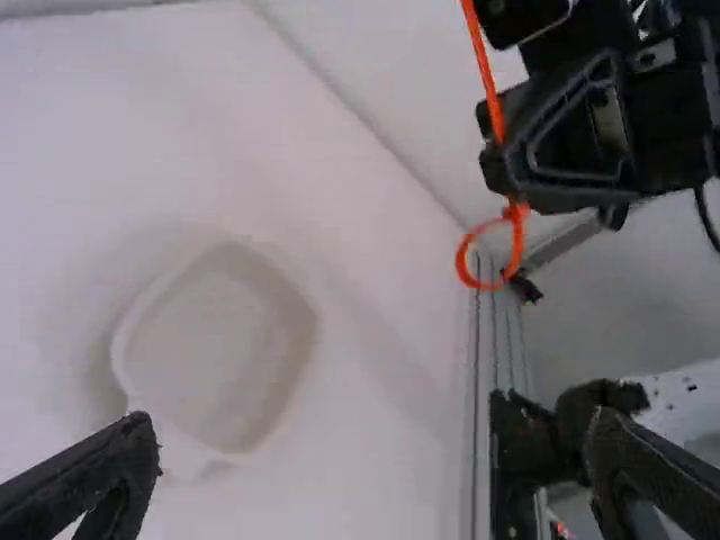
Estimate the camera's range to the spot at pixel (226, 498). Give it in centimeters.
It's roughly 32.3 centimeters from the lens.
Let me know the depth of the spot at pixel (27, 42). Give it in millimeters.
419 millimeters from the camera.
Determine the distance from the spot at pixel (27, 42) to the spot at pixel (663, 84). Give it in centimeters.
Best guess: 53.0 centimeters.
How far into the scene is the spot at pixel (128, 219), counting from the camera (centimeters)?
That's 39.1 centimeters.
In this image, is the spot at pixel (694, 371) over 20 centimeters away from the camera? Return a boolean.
True
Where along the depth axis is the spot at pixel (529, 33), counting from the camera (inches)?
Estimated at 8.1 inches.
